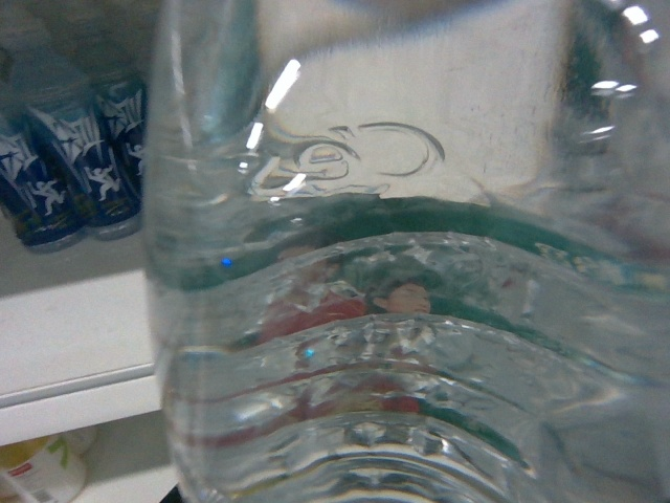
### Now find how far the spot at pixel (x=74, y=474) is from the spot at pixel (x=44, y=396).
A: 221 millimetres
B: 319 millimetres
B: 319 millimetres

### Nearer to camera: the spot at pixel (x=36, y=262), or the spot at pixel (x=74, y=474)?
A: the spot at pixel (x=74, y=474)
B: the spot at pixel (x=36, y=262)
B: the spot at pixel (x=36, y=262)

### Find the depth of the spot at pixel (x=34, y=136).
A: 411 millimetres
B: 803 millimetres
A: 411 millimetres

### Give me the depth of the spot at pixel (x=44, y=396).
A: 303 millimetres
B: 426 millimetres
A: 303 millimetres

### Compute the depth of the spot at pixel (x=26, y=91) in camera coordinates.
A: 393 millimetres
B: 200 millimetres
A: 393 millimetres

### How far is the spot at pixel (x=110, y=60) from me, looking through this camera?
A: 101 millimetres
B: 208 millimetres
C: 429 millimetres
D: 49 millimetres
C: 429 millimetres

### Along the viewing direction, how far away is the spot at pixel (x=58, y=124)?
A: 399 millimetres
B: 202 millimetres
A: 399 millimetres

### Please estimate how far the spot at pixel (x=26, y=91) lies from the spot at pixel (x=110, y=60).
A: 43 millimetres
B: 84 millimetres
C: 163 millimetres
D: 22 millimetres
B: 84 millimetres

